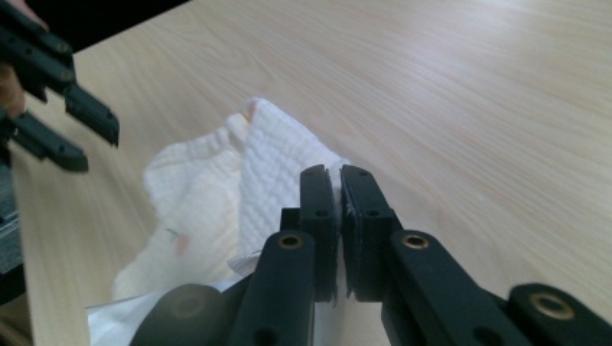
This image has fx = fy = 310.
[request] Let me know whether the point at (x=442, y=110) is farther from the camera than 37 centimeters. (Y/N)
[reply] N.
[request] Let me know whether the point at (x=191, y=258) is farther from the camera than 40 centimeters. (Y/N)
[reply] N.
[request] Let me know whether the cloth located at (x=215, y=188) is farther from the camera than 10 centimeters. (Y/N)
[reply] Y.
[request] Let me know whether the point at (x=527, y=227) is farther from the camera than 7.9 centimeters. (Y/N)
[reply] Y.
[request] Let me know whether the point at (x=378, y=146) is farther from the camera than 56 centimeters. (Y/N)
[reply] N.
